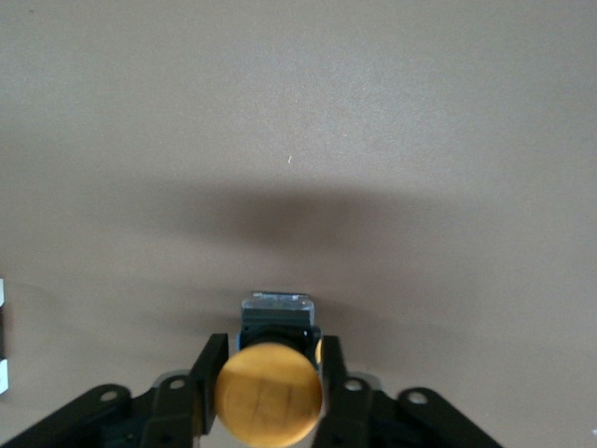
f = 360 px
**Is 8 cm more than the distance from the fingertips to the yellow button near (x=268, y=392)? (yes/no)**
yes

